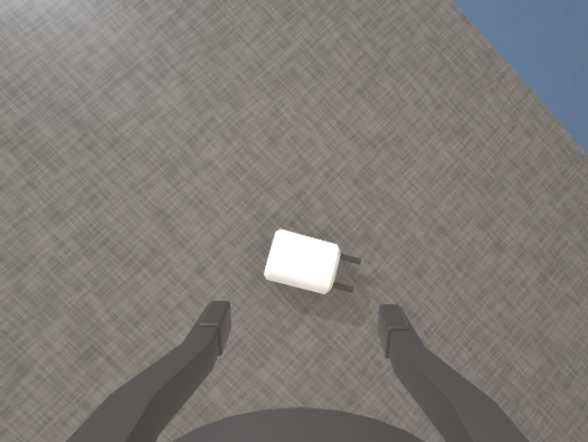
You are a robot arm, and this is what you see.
The z-distance from the camera to the charger at 305,262 is 0.201m.
Of the spot at pixel 329,253 and the spot at pixel 444,105, the one farther from the camera is the spot at pixel 444,105.
Straight-line distance, the charger at 305,262 to the spot at pixel 329,253: 0.016m.
The vector from the spot at pixel 444,105 to the spot at pixel 503,206 has a length of 0.087m.
The camera is separated from the spot at pixel 105,91 by 0.213m.
The distance between the camera and the spot at pixel 86,8 comes out to 0.213m.
Along the camera's viewing axis, the spot at pixel 503,206 is 0.238m out.
